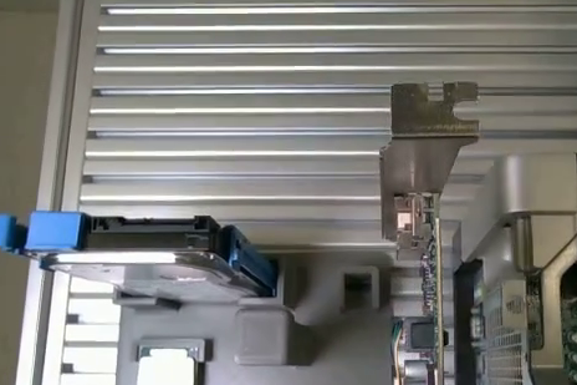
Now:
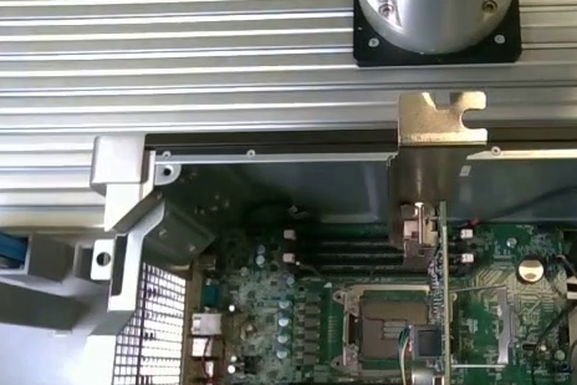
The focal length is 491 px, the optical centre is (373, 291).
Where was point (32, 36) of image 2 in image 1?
[229, 25]
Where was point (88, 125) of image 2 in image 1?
[305, 127]
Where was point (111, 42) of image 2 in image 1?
[322, 33]
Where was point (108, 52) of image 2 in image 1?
[320, 45]
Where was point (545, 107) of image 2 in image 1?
out of view
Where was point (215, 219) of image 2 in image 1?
hidden
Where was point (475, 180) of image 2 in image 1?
out of view
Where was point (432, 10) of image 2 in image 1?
out of view
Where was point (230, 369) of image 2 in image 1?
out of view
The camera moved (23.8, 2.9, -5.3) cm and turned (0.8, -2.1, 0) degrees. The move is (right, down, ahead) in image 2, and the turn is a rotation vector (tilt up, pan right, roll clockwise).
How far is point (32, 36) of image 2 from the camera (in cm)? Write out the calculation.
Match in image 1: (229, 25)
Lens distortion: small
With the camera's turn undone = (229, 25) rotated by (-0.8, 2.1, 0) degrees = (249, 36)
Shift in x = 249 - 32 = 217 px
Pixels from centre = 249 - 373 = -124 px
Depth = (focal length * move right - pixels from centre * move ahead) / shift = (491 * 23.8 - (-124) * (-5.3)) / 217 = (11685.8 - 657.2) / 217 = 11028.6 / 217 = 50.8 cm
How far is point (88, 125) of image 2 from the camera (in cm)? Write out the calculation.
Match in image 1: (305, 127)
Lens distortion: small
With the camera's turn undone = (305, 127) rotated by (-0.8, 2.1, 0) degrees = (324, 135)
Shift in x = 324 - 88 = 236 px
Pixels from centre = 324 - 373 = -49 px
Depth = (focal length * move right - pixels from centre * move ahead) / shift = (491 * 23.8 - (-49) * (-5.3)) / 236 = (11685.8 - 259.7) / 236 = 11426.1 / 236 = 48.4 cm
